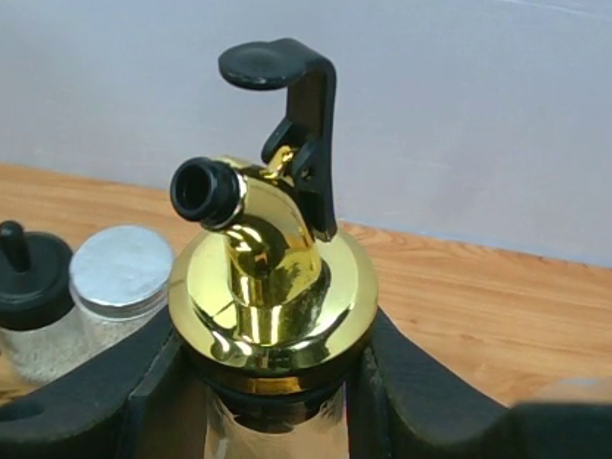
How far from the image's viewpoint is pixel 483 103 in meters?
0.470

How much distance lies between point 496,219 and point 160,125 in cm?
30.2

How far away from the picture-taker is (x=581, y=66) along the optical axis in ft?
1.430

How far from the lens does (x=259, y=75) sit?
0.270ft

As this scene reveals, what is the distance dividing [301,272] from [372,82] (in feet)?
1.276

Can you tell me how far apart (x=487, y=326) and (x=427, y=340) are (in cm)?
5.6

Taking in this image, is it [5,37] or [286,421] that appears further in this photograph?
[5,37]

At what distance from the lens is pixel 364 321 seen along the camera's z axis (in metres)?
0.108

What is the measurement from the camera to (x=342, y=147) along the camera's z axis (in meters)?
0.521

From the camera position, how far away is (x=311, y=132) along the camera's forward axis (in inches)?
3.81

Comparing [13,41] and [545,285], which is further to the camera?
[545,285]

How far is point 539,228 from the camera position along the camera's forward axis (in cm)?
55.7

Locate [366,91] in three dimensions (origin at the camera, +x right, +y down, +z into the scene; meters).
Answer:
(0.046, -0.105, 0.478)

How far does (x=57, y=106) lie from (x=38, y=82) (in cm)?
2.5

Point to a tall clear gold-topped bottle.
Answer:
(273, 294)

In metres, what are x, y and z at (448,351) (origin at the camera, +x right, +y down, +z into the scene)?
(0.113, 0.097, 0.505)

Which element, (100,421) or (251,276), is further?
(251,276)

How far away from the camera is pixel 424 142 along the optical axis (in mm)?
505
